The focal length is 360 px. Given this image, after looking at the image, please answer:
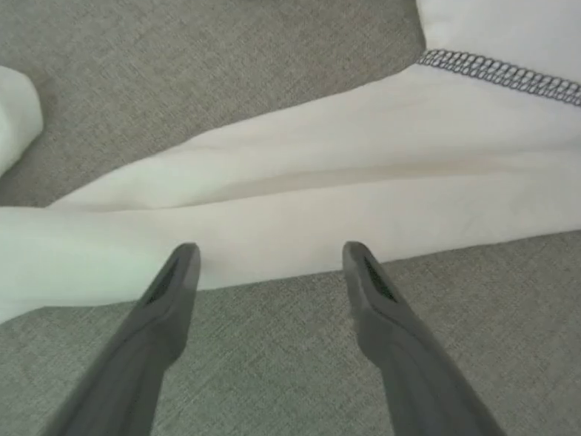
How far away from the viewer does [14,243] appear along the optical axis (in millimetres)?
107

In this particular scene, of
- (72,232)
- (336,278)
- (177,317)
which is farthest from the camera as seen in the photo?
(336,278)

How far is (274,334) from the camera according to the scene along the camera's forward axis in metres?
0.13

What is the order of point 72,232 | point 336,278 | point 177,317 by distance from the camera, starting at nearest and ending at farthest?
point 177,317
point 72,232
point 336,278

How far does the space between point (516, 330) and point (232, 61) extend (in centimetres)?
15.1

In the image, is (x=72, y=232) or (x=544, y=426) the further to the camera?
(x=544, y=426)

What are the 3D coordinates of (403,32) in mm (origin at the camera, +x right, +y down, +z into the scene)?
(47, -77, 146)

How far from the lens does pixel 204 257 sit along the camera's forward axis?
0.392 ft

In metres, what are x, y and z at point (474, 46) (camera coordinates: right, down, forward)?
(0.071, -0.066, 0.136)

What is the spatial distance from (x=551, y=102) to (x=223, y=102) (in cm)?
12.4

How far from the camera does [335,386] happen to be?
0.13 meters

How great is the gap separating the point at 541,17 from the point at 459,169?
6.4 centimetres

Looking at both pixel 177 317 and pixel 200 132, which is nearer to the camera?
pixel 177 317

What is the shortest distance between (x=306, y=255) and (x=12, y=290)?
0.09 metres

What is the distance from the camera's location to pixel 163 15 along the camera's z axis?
0.496 ft

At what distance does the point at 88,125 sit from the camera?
0.14 m

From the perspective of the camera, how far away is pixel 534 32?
0.13 metres

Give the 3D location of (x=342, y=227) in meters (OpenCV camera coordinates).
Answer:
(0.017, 0.003, 0.123)

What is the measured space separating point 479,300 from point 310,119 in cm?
9.2

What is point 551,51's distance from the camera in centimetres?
12.9

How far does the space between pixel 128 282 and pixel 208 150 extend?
2.02 inches

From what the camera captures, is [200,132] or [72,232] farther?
[200,132]

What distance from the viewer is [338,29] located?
5.76 inches
